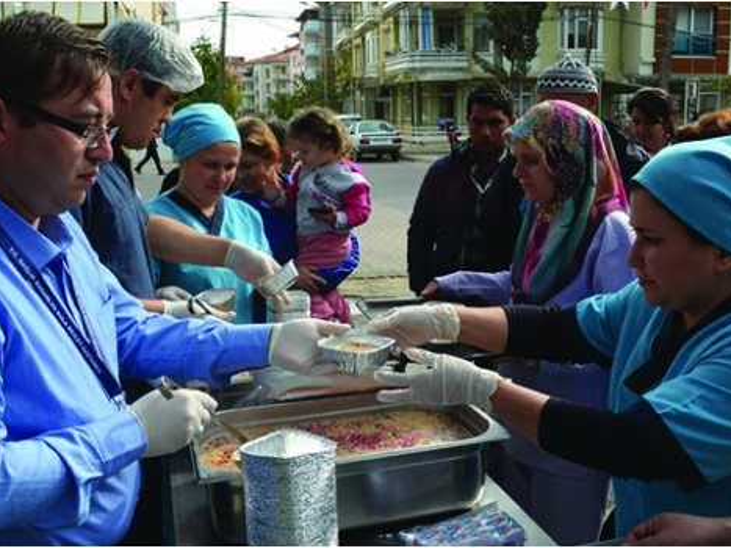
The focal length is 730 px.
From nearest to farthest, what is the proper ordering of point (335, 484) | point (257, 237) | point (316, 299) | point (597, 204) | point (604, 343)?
point (335, 484) → point (604, 343) → point (597, 204) → point (257, 237) → point (316, 299)

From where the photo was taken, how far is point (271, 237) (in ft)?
13.2

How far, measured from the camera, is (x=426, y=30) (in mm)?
32016

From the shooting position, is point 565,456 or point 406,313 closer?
point 565,456

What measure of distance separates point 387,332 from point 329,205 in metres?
1.89

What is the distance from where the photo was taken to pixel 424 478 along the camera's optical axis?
1.56m

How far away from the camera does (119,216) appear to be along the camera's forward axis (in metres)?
2.13

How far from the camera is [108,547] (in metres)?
1.38

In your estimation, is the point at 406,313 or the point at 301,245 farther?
the point at 301,245

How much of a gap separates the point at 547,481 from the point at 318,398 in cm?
86

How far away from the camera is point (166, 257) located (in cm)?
269

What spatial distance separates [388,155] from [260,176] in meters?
22.7

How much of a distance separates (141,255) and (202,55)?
2850cm

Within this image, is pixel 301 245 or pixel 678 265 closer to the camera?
pixel 678 265

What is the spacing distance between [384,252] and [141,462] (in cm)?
782

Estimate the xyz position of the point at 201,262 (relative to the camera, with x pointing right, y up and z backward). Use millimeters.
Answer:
(-606, 43, -2688)

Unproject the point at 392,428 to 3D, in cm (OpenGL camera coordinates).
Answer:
(7, -41, -192)

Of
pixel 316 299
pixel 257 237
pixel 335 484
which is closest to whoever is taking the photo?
pixel 335 484

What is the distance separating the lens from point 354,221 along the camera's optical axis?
4.05m

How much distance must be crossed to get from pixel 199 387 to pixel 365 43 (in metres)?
41.6

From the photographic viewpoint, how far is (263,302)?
3040 millimetres

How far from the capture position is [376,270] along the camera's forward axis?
873 centimetres

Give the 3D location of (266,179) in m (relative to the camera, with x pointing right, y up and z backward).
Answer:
(-0.54, 0.52, -4.02)
